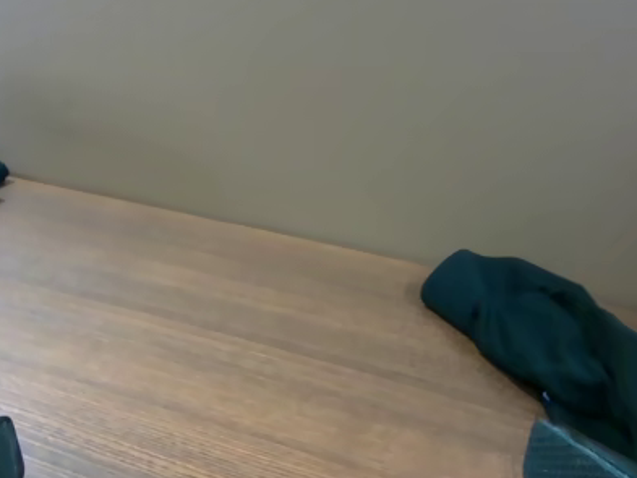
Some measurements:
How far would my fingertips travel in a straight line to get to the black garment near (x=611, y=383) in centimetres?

35.8 centimetres

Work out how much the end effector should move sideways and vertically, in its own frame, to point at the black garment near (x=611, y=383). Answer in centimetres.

right by 22.7 centimetres and down by 16.3 centimetres

